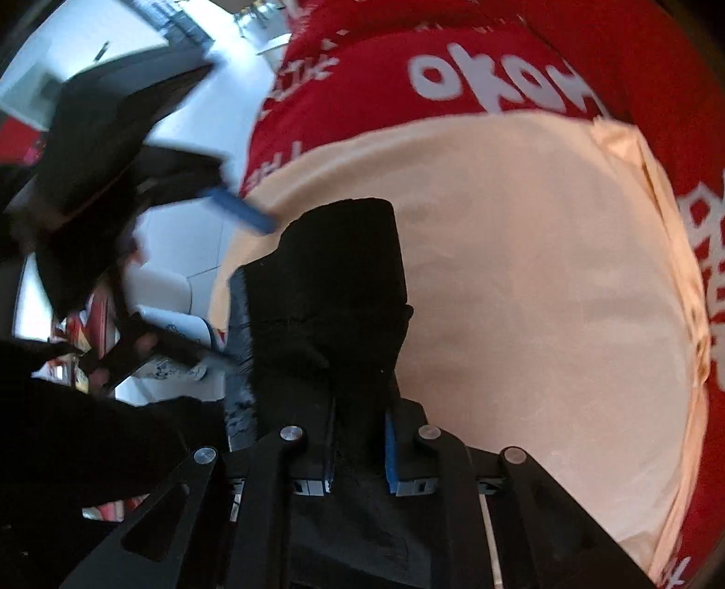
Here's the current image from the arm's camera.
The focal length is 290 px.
Looking at this photo, what's the depth of the spot at x=463, y=321? -> ~20.5 cm
Tell me how far into the scene the spot at x=592, y=389 sits, measured from the camera. -> ~17.4 cm
What is the Euclidean distance between the spot at x=592, y=389 and the spot at x=557, y=350? -> ~5.5 cm
How far from the camera would you say the spot at x=464, y=155 is? -> ~24.3 cm
camera to the spot at x=557, y=350 distance pls -> ~18.8 cm
